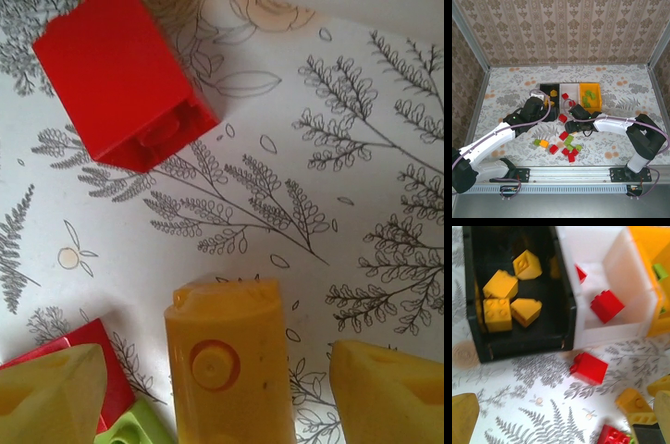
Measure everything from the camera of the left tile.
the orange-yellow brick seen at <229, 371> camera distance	0.09m
